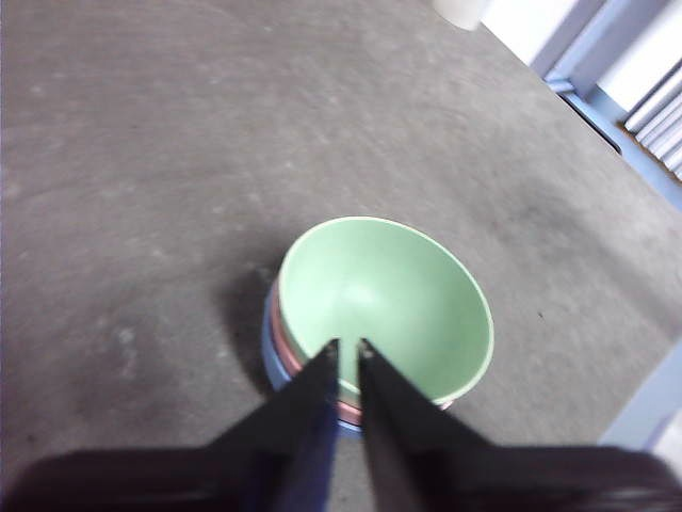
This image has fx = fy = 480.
[INFO] farther target (point [160, 52], point [103, 189]): Point [160, 52]
[INFO] depth of point [132, 196]: 436 mm
[INFO] depth reading for the green bowl near [395, 299]: 402 mm
[INFO] point [402, 428] or point [401, 298] in front: Point [402, 428]
[INFO] point [401, 336] z-depth: 393 mm
[INFO] point [395, 488] distance from viewpoint: 82 mm
